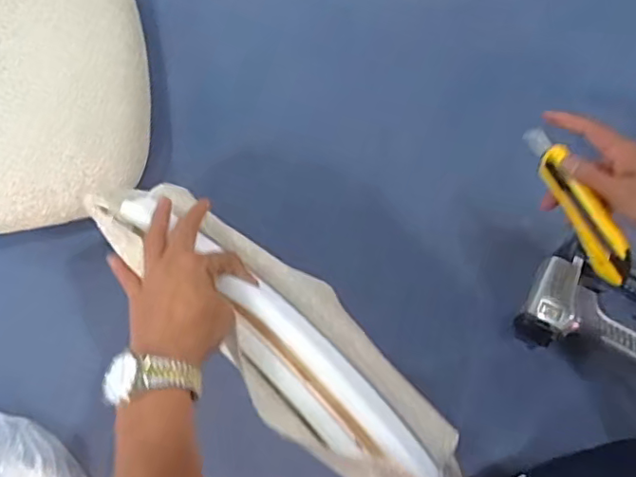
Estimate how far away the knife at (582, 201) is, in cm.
53.3
